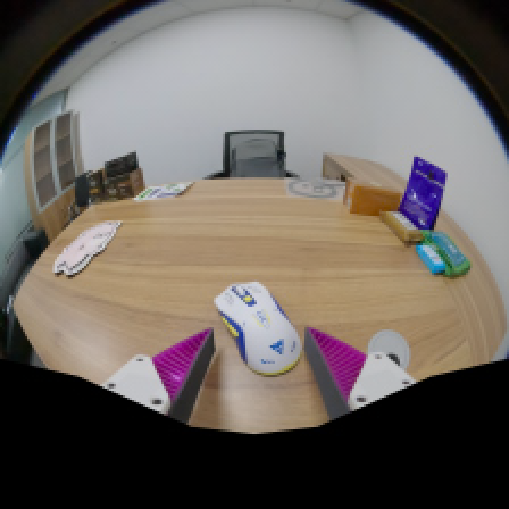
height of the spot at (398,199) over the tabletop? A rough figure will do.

Its height is 5 cm.

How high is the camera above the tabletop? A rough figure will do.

It's 20 cm up.

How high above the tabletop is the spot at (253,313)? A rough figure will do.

It's 4 cm up.

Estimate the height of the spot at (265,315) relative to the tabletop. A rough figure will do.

Its height is 4 cm.

